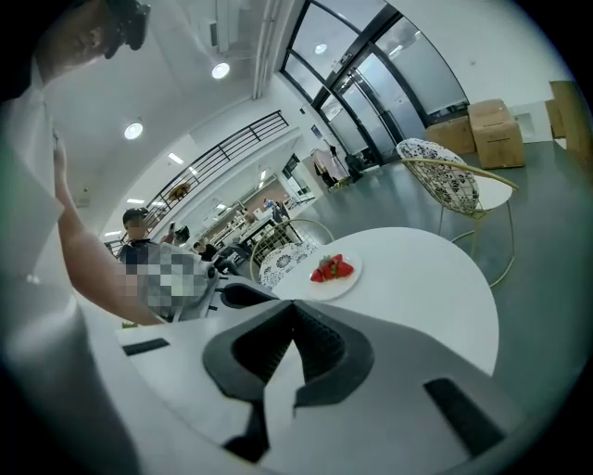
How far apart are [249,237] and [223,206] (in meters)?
3.372

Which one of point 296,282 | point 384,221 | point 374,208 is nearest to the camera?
point 296,282

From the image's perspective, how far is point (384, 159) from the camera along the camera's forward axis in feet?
10.361

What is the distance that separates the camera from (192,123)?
3.255 metres

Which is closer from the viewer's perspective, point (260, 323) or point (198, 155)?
point (260, 323)

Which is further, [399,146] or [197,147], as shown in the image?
[197,147]

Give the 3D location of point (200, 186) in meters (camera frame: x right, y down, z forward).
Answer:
(-3.042, -1.539, 3.835)

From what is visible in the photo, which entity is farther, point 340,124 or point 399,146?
point 340,124

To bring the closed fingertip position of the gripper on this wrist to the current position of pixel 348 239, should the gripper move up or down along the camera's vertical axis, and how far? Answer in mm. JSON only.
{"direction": "up", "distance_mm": 36}

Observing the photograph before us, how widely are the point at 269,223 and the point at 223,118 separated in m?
4.764

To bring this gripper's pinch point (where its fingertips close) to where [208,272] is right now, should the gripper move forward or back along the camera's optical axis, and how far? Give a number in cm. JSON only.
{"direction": "forward", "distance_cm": 7.1}

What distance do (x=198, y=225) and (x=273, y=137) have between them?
4034mm

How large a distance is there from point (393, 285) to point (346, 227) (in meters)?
2.119

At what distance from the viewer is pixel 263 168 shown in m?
4.909

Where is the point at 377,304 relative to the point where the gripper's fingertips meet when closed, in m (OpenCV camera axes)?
(0.139, 0.061, 0.087)

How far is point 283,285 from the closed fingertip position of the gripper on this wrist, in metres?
0.342

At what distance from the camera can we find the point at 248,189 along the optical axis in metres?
4.947

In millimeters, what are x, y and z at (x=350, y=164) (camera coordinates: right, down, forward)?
(1593, -2026, 3682)

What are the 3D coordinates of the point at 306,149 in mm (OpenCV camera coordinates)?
(387, -3188, 4814)

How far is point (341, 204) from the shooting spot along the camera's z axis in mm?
3079

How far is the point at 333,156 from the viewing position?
149.09 inches

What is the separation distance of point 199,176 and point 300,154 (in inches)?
149.12

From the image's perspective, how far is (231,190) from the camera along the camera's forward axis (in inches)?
180.28

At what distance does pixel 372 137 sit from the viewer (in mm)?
2966

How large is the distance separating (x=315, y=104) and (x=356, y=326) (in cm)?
523.6

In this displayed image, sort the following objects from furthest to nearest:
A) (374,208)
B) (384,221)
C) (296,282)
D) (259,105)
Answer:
(259,105) → (374,208) → (384,221) → (296,282)

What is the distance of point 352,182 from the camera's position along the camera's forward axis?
384.0cm
